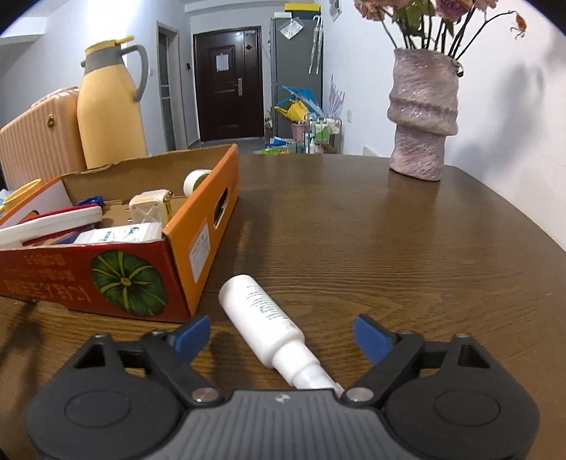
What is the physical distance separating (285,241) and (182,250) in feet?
0.403

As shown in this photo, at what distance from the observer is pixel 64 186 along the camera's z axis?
12.85 inches

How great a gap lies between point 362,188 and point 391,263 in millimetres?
185

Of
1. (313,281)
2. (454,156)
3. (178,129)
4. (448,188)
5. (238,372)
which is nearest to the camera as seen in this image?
(238,372)

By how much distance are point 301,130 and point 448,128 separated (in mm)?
2216

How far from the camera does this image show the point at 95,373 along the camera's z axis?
5.2 cm

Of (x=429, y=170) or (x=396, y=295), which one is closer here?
(x=396, y=295)

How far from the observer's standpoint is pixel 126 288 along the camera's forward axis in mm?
149

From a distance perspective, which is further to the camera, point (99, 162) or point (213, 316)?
point (99, 162)

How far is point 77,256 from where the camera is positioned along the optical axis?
132 millimetres

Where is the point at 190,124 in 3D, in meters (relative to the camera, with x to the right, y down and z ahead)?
(-1.563, -2.197, 3.840)

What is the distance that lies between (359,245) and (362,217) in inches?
2.44

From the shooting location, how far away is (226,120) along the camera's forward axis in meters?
4.113

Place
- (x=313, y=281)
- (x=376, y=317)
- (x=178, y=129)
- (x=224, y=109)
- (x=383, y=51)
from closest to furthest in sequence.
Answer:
(x=376, y=317), (x=313, y=281), (x=383, y=51), (x=178, y=129), (x=224, y=109)

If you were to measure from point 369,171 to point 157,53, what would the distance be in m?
3.603

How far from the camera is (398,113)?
1.246ft

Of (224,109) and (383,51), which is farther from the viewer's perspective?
(224,109)

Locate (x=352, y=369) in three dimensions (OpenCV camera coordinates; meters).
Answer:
(0.041, 0.068, 0.143)

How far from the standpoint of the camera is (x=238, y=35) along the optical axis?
3.228m

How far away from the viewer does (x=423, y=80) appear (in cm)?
31.2

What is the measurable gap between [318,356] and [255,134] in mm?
4698

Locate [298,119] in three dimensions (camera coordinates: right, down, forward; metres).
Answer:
(0.138, -1.304, 2.278)

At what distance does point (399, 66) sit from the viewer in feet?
1.095
